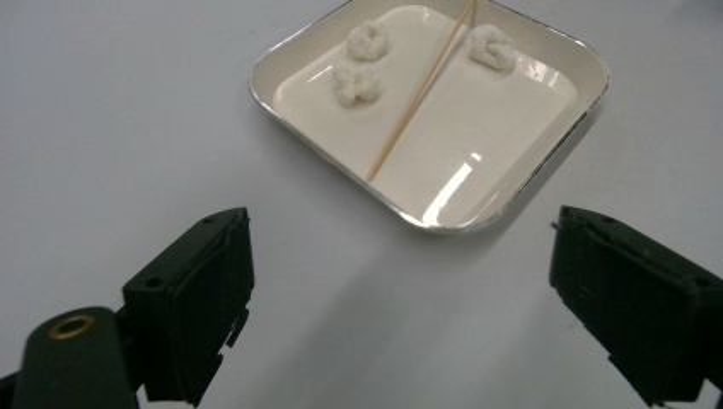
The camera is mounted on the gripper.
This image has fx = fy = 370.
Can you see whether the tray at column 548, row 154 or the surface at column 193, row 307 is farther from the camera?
The tray at column 548, row 154
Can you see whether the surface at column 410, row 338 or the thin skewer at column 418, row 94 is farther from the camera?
The thin skewer at column 418, row 94
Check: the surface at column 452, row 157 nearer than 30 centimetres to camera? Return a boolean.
True
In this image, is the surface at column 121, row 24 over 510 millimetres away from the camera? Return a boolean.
False
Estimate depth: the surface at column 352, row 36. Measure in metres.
Roughly 0.216 metres
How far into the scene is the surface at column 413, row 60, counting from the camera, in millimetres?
Roughly 223 millimetres
